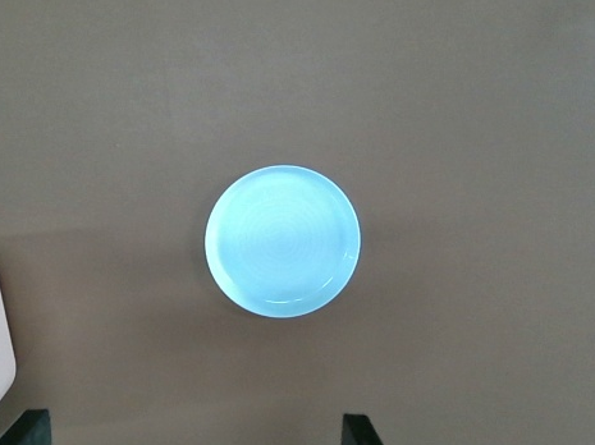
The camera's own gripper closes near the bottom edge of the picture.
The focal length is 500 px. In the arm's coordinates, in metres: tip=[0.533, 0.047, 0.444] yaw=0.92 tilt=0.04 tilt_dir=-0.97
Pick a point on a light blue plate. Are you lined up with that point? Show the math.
Light blue plate: at (283, 237)
Spot straight below the gripper: (225, 238)
Error right in the image ≈ 0.070 m
Error up in the image ≈ 0.001 m
Image right, in the arm's axes = (cos(yaw), sin(yaw)) = (cos(0.92), sin(0.92)) = (0.606, 0.796)
Image up, in the arm's axes = (-sin(yaw), cos(yaw)) = (-0.796, 0.606)
Move = error right × image right + error up × image up = 0.070 × (0.606, 0.796) + 0.001 × (-0.796, 0.606) = (0.042, 0.056) m
Target = tip + move = (0.533, 0.047) + (0.042, 0.056) = (0.575, 0.103) m
Distance to move = √(0.042² + 0.056²) = 0.070 m
Lined up (within 0.02 m)? 0.070 ≥ 0.02, so no
